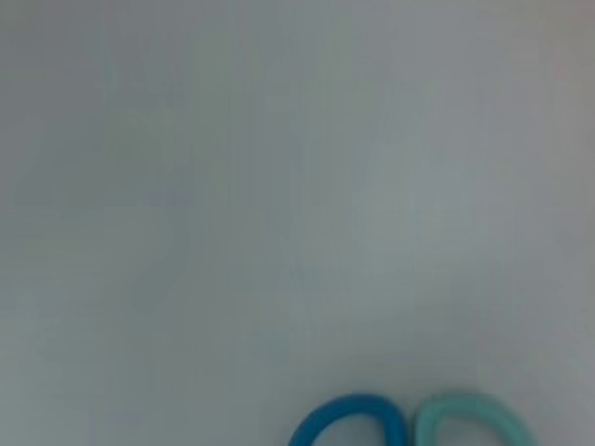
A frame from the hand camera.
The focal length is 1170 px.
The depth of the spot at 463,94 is 0.259 metres.
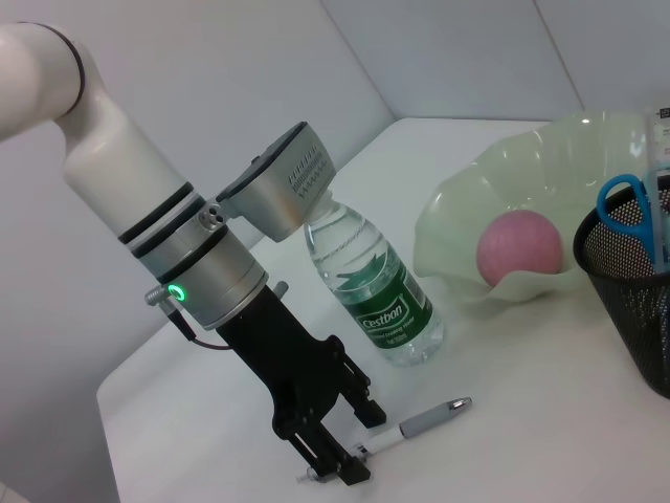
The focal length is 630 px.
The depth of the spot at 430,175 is 0.771 metres.
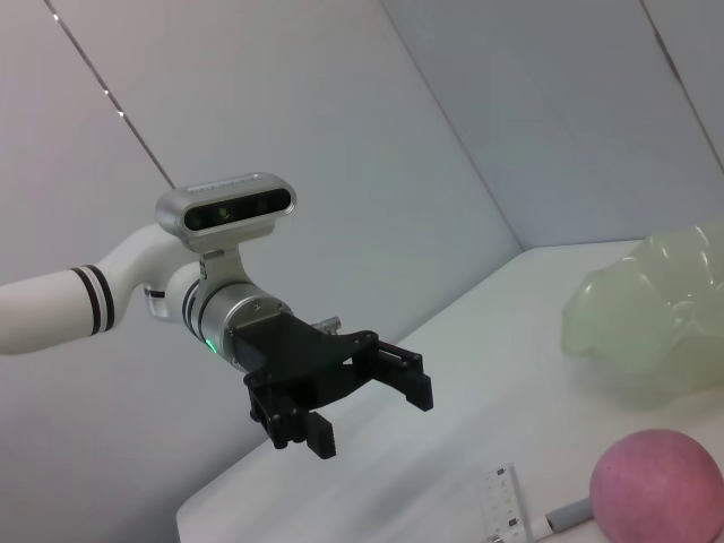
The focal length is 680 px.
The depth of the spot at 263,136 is 0.893 metres.
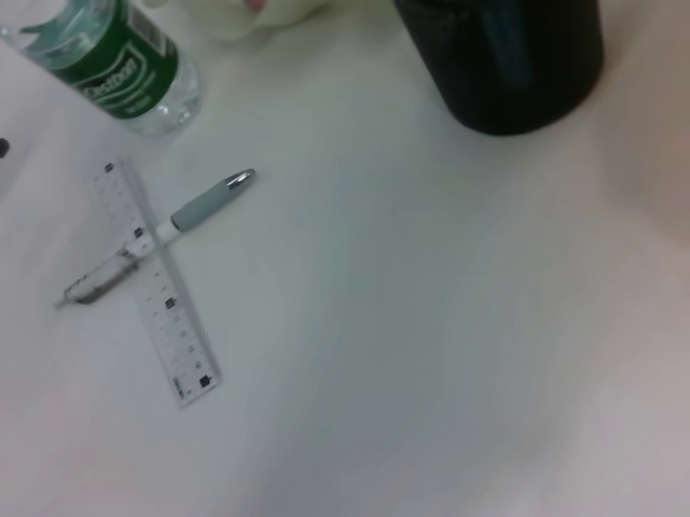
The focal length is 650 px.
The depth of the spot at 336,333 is 0.321 metres.
